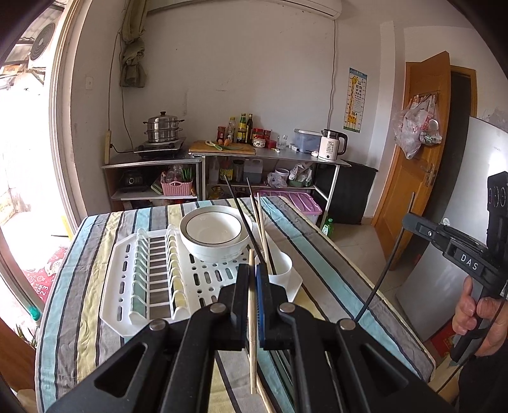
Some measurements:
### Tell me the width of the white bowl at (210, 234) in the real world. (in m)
The white bowl at (210, 234): about 0.132 m.

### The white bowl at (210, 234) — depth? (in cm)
The depth is 42.2 cm.

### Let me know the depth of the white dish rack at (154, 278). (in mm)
About 347 mm from the camera.

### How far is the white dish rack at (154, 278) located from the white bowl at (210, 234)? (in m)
Looks like 0.156 m.

